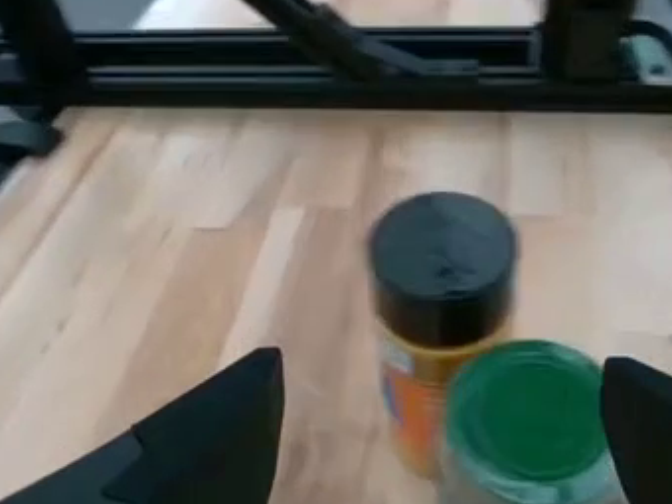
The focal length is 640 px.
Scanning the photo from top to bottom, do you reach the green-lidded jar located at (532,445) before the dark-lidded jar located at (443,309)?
No

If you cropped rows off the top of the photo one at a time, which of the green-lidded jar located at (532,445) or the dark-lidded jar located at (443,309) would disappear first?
The dark-lidded jar

